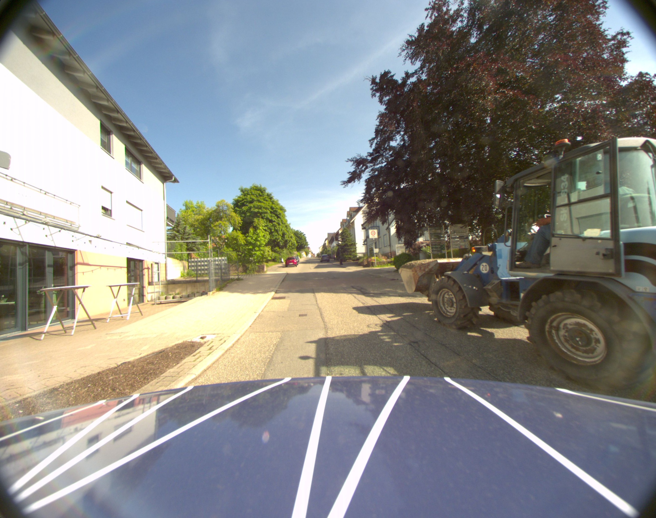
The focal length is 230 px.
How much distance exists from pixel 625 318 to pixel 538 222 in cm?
151

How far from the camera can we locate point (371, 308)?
7.06 m

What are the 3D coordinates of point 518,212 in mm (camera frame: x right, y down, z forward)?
(2681, -697, 3258)

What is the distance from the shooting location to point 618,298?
2182 millimetres

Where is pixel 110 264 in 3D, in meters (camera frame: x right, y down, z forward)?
(-9.57, 0.14, 10.07)

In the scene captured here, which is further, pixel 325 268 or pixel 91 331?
pixel 325 268

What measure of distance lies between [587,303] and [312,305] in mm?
6261

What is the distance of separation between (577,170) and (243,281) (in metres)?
15.1

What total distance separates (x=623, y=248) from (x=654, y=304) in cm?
52

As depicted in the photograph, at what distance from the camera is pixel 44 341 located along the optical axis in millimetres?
5758

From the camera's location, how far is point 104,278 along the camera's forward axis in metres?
9.61

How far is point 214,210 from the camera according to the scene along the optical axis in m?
23.9

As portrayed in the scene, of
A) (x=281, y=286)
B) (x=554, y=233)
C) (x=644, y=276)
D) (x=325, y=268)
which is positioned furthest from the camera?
(x=325, y=268)

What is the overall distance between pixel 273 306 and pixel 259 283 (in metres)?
6.78

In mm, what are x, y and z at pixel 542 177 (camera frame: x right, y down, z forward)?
(2806, -1108, 3036)

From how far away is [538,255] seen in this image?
371 centimetres

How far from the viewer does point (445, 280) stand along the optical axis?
17.2ft

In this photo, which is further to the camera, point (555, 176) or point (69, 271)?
point (69, 271)

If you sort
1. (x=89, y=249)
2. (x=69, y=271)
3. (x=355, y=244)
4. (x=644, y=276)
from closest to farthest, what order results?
(x=644, y=276) → (x=69, y=271) → (x=89, y=249) → (x=355, y=244)

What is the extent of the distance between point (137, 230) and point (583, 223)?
16866mm

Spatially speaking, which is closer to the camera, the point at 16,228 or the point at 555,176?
the point at 555,176

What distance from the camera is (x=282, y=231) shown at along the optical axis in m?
30.0

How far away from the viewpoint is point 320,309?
718 centimetres
